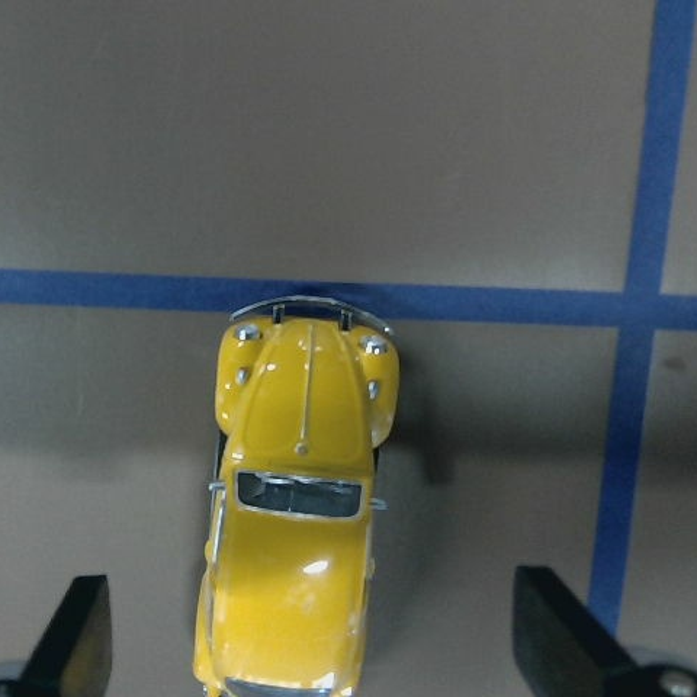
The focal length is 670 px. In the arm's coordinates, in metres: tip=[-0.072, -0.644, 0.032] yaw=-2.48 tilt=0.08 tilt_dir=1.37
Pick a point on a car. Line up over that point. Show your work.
Car: at (305, 391)
Where the gripper would land: (305, 589)
Error right in the picture ≈ 0.000 m
Error up in the picture ≈ 0.047 m
Picture right, in the arm's axes = (cos(yaw), sin(yaw)) = (cos(-2.48), sin(-2.48)) = (-0.789, -0.614)
Picture up, in the arm's axes = (-sin(yaw), cos(yaw)) = (0.614, -0.789)
Move = error right * picture right + error up * picture up = 0.000 * (-0.789, -0.614) + 0.047 * (0.614, -0.789) = (0.029, -0.037) m
Goal = tip + move = (-0.072, -0.644) + (0.029, -0.037) = (-0.043, -0.681) m
Length of the move = sqrt(0.029^2 + (-0.037)^2) = 0.047 m
Already lined up (within 0.02 m)? 0.047 >= 0.02, so no
